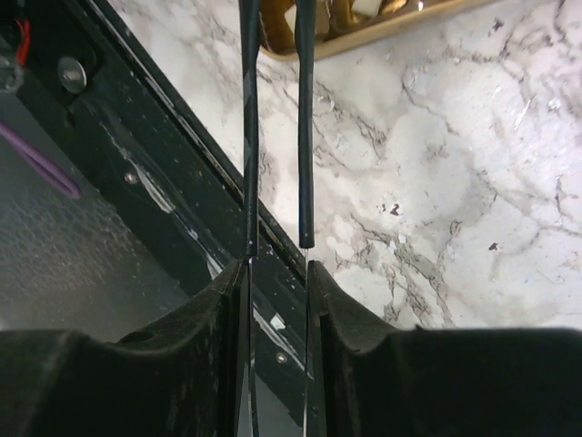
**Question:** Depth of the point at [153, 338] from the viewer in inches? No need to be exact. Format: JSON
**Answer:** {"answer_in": 3}

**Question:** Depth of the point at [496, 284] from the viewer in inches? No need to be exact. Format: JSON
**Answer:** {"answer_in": 11}

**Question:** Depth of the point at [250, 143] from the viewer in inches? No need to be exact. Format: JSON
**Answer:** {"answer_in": 5}

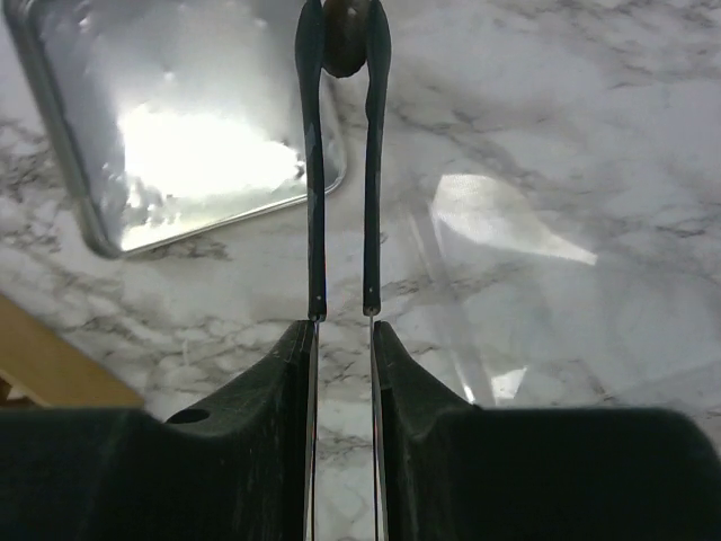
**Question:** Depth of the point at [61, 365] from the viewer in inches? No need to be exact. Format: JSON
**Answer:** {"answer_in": 11}

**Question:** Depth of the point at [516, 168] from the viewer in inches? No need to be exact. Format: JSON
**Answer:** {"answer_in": 11}

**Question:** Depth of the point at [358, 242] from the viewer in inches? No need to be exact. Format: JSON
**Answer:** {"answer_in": 12}

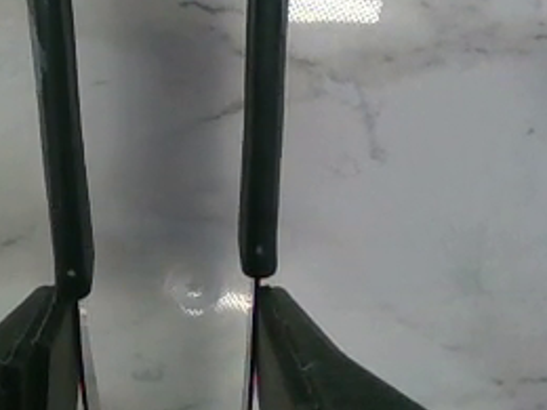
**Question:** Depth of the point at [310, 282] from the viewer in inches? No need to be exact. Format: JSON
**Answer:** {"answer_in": 7}

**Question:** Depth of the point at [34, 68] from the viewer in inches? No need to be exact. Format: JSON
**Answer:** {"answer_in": 6}

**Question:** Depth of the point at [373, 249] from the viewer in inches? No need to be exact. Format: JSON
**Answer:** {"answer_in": 7}

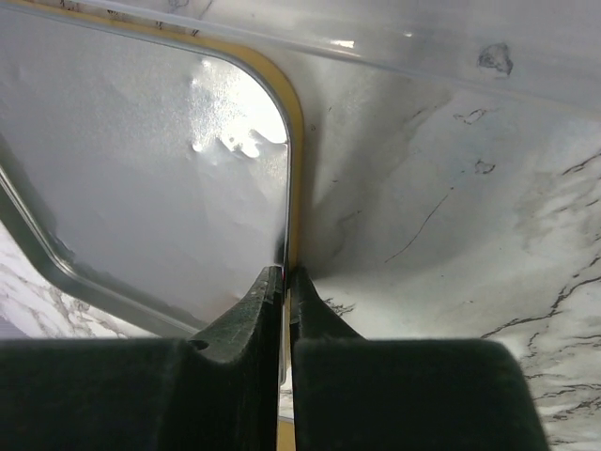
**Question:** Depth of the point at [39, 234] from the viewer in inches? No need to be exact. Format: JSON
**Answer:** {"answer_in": 9}

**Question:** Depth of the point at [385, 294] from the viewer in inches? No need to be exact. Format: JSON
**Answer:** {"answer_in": 5}

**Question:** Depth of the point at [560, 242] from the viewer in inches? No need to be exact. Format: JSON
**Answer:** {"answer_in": 4}

